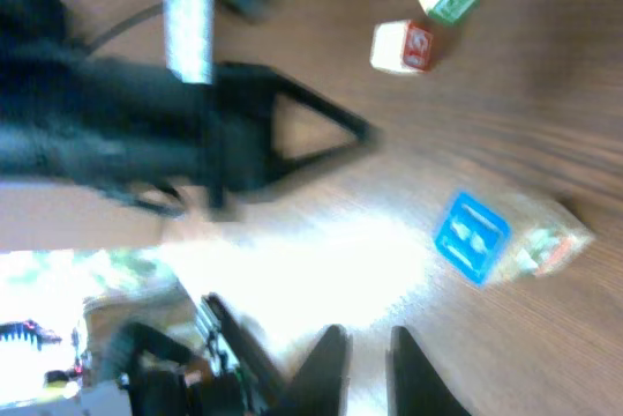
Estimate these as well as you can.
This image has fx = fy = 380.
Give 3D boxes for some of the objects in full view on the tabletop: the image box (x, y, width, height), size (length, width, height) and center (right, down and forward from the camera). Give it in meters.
red and white box: [370, 20, 63, 54], [0.036, 0.035, 0.031], [0.072, -0.120, 0.282] m

